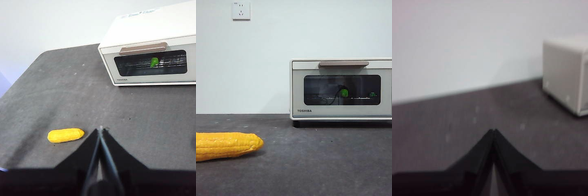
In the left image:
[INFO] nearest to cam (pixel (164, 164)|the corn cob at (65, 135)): Pixel (164, 164)
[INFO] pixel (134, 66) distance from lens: 0.618 metres
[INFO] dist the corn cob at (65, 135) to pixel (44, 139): 0.115 metres
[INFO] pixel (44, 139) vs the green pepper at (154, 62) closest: The green pepper at (154, 62)
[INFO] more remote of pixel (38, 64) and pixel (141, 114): Pixel (38, 64)
